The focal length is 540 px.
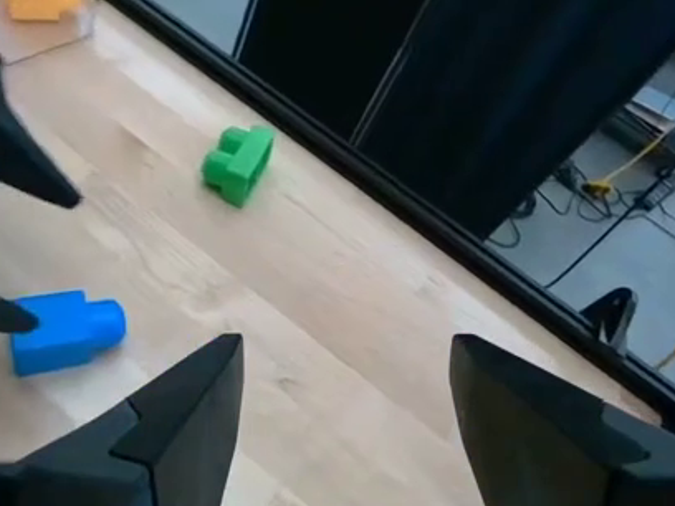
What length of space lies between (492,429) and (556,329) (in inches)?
16.49

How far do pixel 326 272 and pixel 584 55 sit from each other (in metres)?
1.246

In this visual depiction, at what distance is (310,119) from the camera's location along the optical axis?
490mm

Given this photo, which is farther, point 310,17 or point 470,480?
point 310,17

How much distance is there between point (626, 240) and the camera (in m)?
2.413

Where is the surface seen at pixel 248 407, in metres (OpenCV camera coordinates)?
(-0.055, 0.095, 0.324)

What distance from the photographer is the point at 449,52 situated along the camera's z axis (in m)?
1.407

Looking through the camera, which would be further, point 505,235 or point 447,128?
point 505,235

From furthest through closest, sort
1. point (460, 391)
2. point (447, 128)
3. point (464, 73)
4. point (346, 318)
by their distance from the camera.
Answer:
point (447, 128)
point (464, 73)
point (346, 318)
point (460, 391)

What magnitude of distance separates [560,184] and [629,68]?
1148mm

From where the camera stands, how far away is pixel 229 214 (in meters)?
0.410

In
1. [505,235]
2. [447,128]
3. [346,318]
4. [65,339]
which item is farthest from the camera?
[505,235]

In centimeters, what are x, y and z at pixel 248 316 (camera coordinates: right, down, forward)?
(-6.1, 4.4, 36.2)

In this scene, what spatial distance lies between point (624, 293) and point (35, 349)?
47.1cm

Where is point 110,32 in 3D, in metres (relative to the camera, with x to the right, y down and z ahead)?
(-0.212, -0.205, 0.481)

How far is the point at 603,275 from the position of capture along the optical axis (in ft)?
7.167

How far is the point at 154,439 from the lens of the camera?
0.201 ft

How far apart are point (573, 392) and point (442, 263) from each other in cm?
39.8

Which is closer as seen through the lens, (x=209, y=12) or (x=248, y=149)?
(x=248, y=149)

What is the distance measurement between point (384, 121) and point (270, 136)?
1.211 metres

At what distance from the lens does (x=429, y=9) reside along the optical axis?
52.11 inches

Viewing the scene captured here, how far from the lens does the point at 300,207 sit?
44.4 cm

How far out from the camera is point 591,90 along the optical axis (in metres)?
1.430
